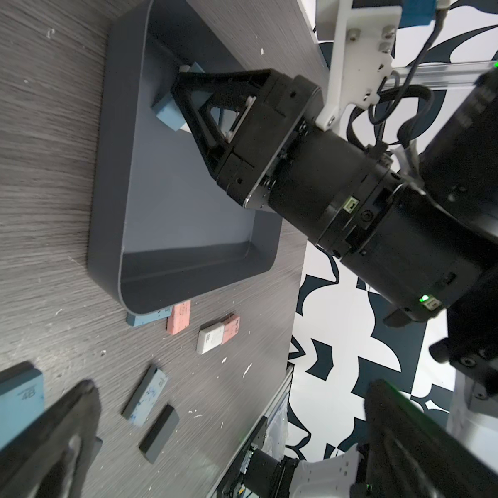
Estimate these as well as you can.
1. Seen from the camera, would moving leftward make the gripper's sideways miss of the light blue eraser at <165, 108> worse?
no
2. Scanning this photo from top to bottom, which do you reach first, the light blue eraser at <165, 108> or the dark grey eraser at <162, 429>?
the light blue eraser
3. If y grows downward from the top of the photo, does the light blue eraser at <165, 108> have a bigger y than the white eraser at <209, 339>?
no
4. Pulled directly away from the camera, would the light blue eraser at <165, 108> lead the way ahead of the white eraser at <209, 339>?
no
